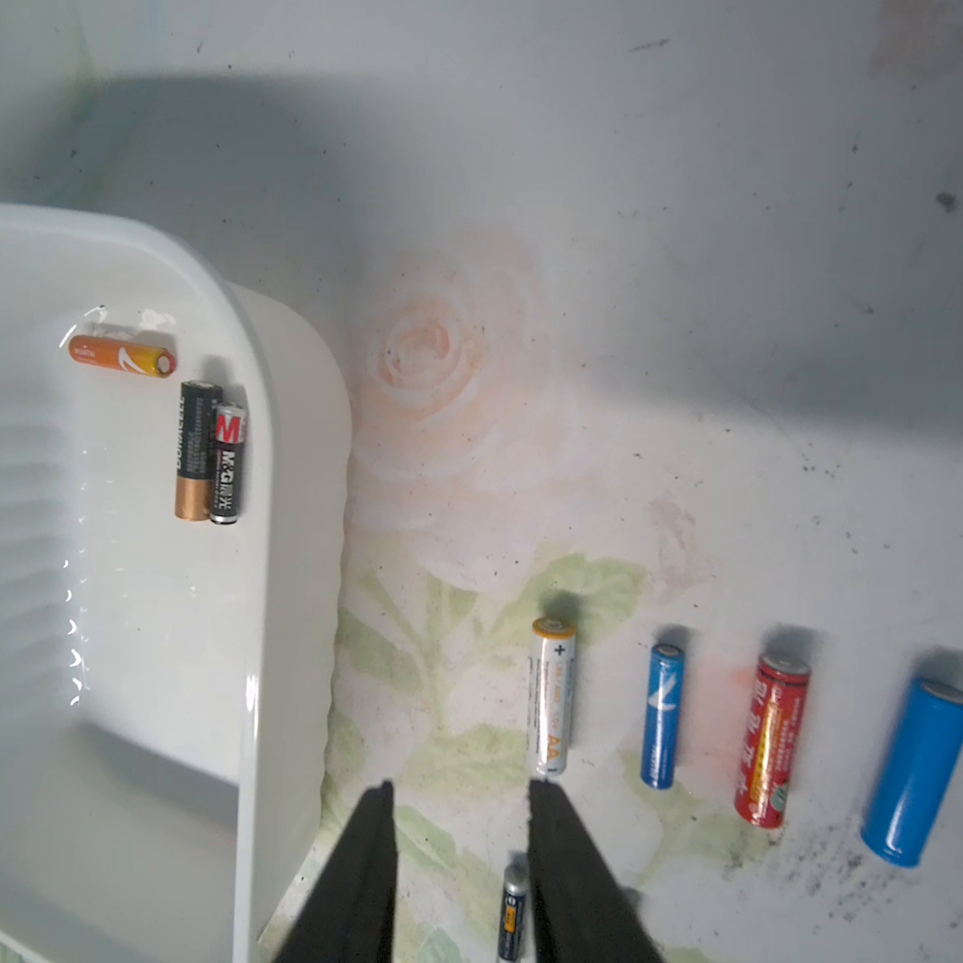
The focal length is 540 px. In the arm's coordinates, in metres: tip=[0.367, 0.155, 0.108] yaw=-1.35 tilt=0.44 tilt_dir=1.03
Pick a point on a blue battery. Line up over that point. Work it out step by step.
Blue battery: pixel (940, 710)
Spot straight below the gripper: (448, 804)
Error right in the picture: about 0.108 m
Error up in the picture: about -0.010 m (measured parallel to the ground, though from here the point appears above the landing spot)
Picture right, in the arm's axes = (cos(yaw), sin(yaw)) = (cos(-1.35), sin(-1.35)) = (0.219, -0.976)
Picture up, in the arm's axes = (-sin(yaw), cos(yaw)) = (0.976, 0.219)
Move = error right * picture right + error up * picture up = 0.108 * (0.219, -0.976) + (-0.010) * (0.976, 0.219) = (0.014, -0.108) m
New position = tip + move = (0.367, 0.155) + (0.014, -0.108) = (0.381, 0.047) m
Length of the move = sqrt(0.014^2 + (-0.108)^2) = 0.109 m
Lined up already (within 0.02 m)? 0.109 >= 0.02, so no
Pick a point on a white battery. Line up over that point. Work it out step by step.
White battery: pixel (550, 630)
Spot straight below the gripper: (448, 804)
Error right in the picture: about 0.005 m
Error up in the picture: about -0.003 m
Picture right, in the arm's axes = (cos(yaw), sin(yaw)) = (cos(-1.35), sin(-1.35)) = (0.219, -0.976)
Picture up, in the arm's axes = (-sin(yaw), cos(yaw)) = (0.976, 0.219)
Move = error right * picture right + error up * picture up = 0.005 * (0.219, -0.976) + (-0.003) * (0.976, 0.219) = (-0.002, -0.006) m
New position = tip + move = (0.367, 0.155) + (-0.002, -0.006) = (0.365, 0.149) m
Length of the move = sqrt((-0.002)^2 + (-0.006)^2) = 0.006 m
Lined up already (within 0.02 m)? 0.006 < 0.02, so yes
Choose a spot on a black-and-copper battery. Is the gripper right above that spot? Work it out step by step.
Black-and-copper battery: pixel (197, 392)
Spot straight below the gripper: (448, 804)
Error right in the picture: about -0.123 m
Error up in the picture: about 0.068 m
Picture right, in the arm's axes = (cos(yaw), sin(yaw)) = (cos(-1.35), sin(-1.35)) = (0.219, -0.976)
Picture up, in the arm's axes = (-sin(yaw), cos(yaw)) = (0.976, 0.219)
Move = error right * picture right + error up * picture up = -0.123 * (0.219, -0.976) + 0.068 * (0.976, 0.219) = (0.039, 0.135) m
New position = tip + move = (0.367, 0.155) + (0.039, 0.135) = (0.406, 0.290) m
Length of the move = sqrt(0.039^2 + 0.135^2) = 0.141 m
Lined up (within 0.02 m)? 0.141 >= 0.02, so no
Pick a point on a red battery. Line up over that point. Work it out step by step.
Red battery: pixel (780, 687)
Spot straight below the gripper: (448, 804)
Error right in the picture: about 0.072 m
Error up in the picture: about -0.010 m (measured parallel to the ground, though from here the point appears above the landing spot)
Picture right, in the arm's axes = (cos(yaw), sin(yaw)) = (cos(-1.35), sin(-1.35)) = (0.219, -0.976)
Picture up, in the arm's axes = (-sin(yaw), cos(yaw)) = (0.976, 0.219)
Move = error right * picture right + error up * picture up = 0.072 * (0.219, -0.976) + (-0.010) * (0.976, 0.219) = (0.006, -0.072) m
New position = tip + move = (0.367, 0.155) + (0.006, -0.072) = (0.373, 0.083) m
Length of the move = sqrt(0.006^2 + (-0.072)^2) = 0.072 m
Lined up already (within 0.02 m)? 0.072 >= 0.02, so no
